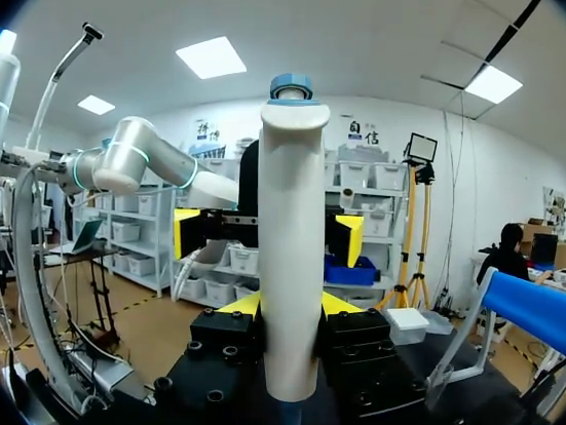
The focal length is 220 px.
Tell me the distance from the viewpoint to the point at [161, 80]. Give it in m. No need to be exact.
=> roughly 2.04 m
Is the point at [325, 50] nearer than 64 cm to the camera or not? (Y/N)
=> N
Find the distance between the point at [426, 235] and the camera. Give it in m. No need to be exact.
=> roughly 1.74 m
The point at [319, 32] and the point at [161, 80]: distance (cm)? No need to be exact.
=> roughly 196 cm
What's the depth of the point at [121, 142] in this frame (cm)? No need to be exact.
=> roughly 38 cm
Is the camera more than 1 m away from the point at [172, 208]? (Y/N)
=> Y
